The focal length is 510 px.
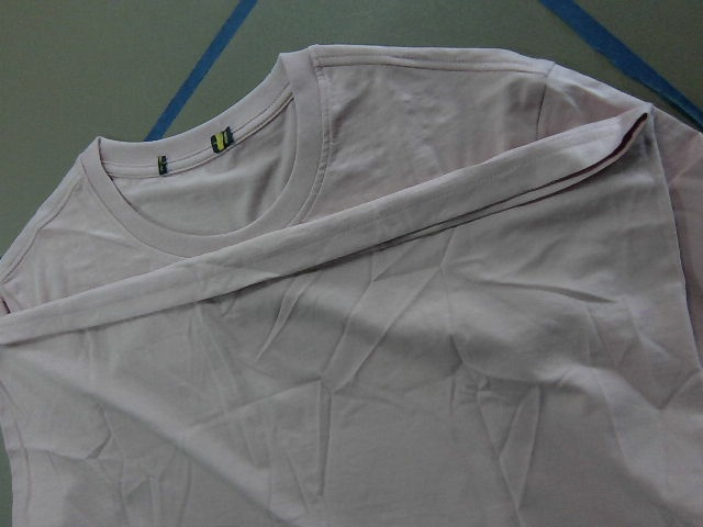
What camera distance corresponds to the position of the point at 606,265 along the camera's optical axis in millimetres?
251

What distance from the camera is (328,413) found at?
31.5cm

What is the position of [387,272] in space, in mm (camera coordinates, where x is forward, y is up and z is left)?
(296, -6, -20)

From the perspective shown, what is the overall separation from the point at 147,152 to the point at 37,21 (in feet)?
0.459

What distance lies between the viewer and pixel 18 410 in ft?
1.360

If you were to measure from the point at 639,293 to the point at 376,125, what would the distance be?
0.162m

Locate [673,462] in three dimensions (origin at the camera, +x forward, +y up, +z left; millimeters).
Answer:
(241, -96, -153)

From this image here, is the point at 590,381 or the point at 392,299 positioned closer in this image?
the point at 590,381

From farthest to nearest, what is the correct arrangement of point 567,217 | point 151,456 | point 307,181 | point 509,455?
point 151,456, point 307,181, point 509,455, point 567,217

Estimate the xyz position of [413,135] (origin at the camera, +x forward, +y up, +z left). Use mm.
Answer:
(282, 70, -34)

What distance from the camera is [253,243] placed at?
0.321m

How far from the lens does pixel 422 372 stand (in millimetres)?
293

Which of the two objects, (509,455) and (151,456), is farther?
(151,456)

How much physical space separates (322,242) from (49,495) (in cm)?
32.1

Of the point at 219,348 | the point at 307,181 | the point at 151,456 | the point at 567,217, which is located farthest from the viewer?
the point at 151,456

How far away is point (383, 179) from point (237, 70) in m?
0.119

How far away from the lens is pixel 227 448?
1.127ft

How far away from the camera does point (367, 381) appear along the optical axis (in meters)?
0.305

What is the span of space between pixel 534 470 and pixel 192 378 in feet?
0.732

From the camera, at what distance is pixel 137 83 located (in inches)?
13.56

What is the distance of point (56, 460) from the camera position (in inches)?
15.87

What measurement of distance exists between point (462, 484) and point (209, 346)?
7.16 inches

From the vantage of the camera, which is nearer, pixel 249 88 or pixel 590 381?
pixel 590 381
